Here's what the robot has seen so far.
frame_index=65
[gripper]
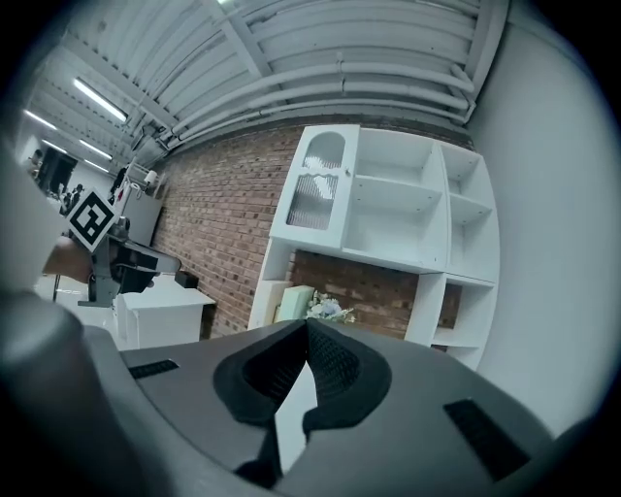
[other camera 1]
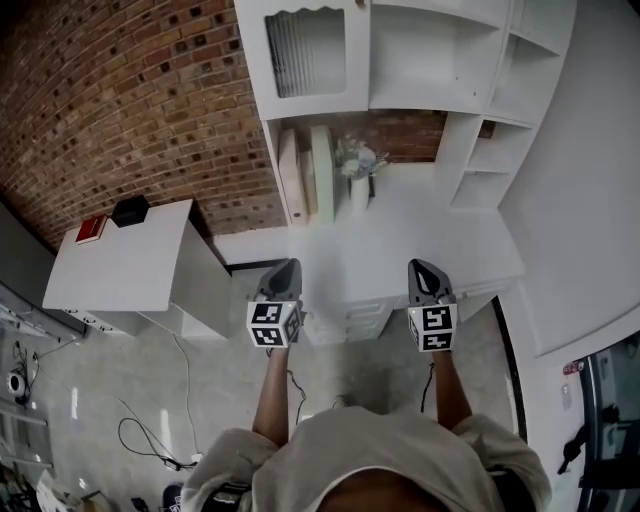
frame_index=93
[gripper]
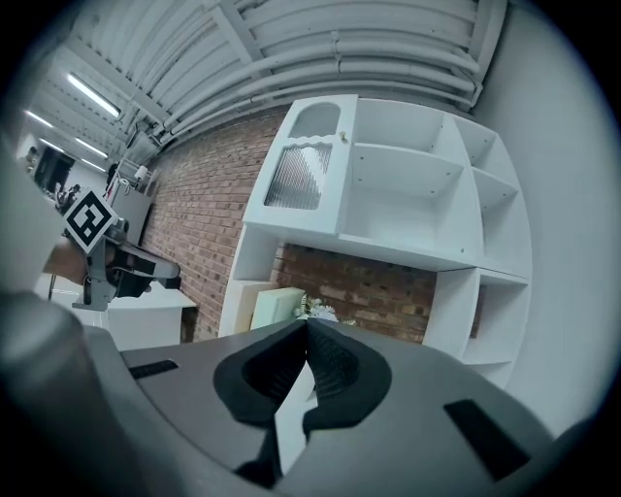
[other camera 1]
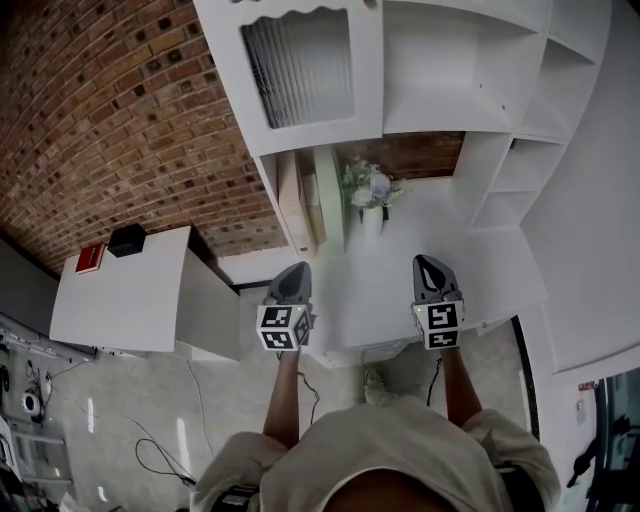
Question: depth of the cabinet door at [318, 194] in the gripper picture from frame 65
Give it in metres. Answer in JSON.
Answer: {"result_m": 0.588}

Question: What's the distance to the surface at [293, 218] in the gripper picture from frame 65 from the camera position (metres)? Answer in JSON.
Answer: {"result_m": 0.596}

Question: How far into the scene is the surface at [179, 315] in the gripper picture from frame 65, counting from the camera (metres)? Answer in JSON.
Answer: {"result_m": 0.685}

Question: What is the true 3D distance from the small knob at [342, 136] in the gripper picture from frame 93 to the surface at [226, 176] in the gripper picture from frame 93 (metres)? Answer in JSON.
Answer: {"result_m": 0.976}

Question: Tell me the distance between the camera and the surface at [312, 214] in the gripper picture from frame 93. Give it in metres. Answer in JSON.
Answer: {"result_m": 0.381}

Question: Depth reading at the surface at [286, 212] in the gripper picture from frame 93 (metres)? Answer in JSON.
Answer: {"result_m": 0.403}

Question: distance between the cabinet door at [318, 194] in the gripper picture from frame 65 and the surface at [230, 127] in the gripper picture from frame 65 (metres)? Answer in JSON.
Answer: {"result_m": 1.846}

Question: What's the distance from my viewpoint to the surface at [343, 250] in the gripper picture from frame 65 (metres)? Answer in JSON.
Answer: {"result_m": 0.525}

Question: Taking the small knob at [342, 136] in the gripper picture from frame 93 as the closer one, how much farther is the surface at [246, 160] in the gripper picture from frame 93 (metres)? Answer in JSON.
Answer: {"result_m": 0.575}

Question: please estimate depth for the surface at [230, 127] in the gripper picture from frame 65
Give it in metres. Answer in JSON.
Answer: {"result_m": 1.423}

